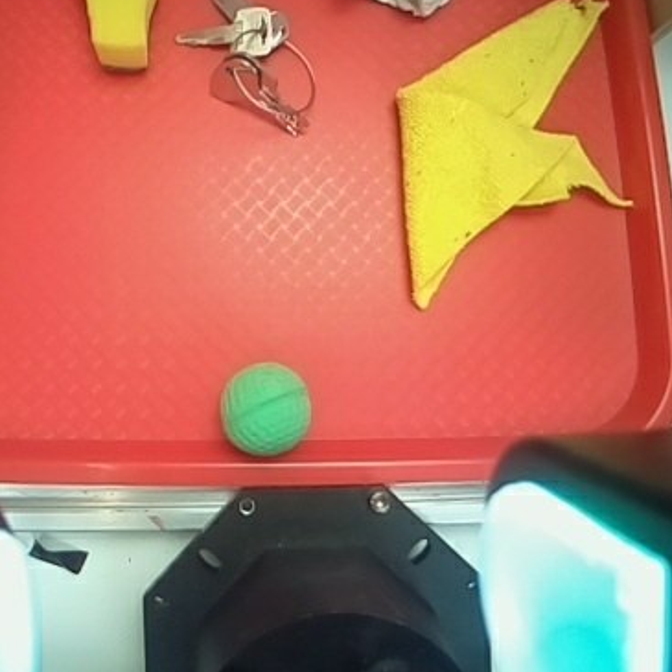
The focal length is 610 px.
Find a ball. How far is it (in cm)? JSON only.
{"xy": [266, 409], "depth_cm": 26.9}
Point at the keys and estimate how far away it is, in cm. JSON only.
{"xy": [253, 57], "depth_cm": 31.4}
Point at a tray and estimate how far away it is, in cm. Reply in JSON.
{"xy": [37, 295], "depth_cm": 30.2}
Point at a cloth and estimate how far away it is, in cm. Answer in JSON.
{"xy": [486, 146], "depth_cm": 30.0}
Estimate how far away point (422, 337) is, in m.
0.302
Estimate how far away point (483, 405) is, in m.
0.299
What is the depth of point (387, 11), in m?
0.322
